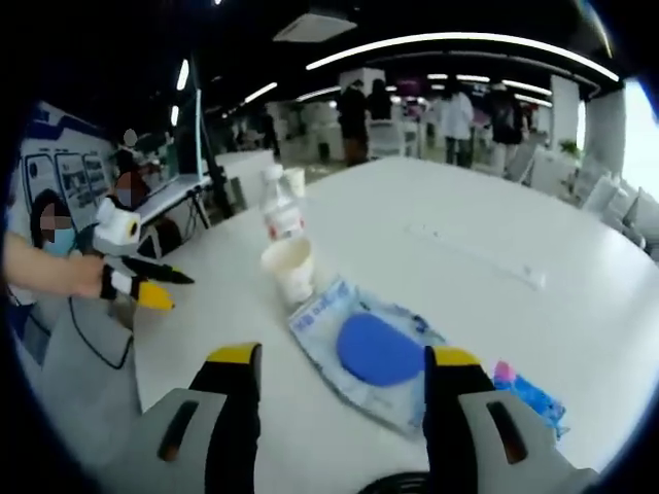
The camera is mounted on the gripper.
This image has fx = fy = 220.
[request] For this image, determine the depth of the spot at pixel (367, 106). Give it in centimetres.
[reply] roughly 270.2 cm
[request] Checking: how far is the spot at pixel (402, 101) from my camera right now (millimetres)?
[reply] roughly 2679 mm
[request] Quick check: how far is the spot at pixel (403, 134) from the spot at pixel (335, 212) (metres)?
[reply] roughly 2.369 m
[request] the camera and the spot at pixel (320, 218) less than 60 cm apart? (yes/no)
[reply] yes
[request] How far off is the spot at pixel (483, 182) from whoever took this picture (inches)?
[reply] roughly 25.1 in
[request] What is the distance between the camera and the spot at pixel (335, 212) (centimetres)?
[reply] roughly 52.8 cm
